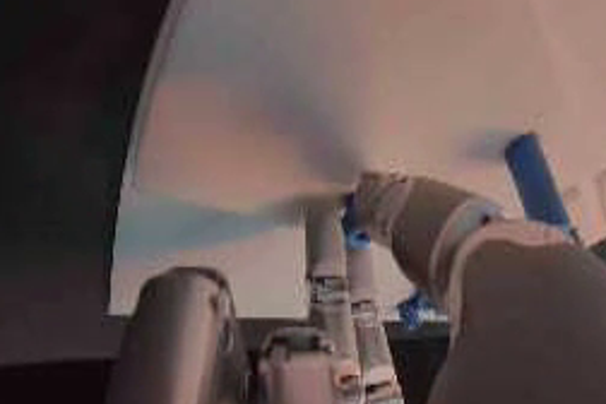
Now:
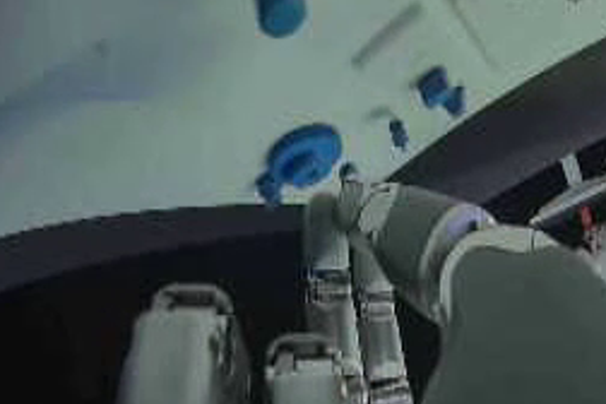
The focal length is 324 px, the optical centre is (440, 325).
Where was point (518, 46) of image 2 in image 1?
out of view
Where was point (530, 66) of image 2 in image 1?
out of view
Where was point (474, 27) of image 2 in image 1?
out of view
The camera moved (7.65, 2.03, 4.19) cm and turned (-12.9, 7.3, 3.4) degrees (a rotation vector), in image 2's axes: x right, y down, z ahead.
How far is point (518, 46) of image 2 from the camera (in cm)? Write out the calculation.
In image 1: out of view, so can't triangulate
Depth ≈ 22.2 cm
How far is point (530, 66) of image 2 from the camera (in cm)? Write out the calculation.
In image 1: out of view, so can't triangulate
Depth ≈ 25.9 cm
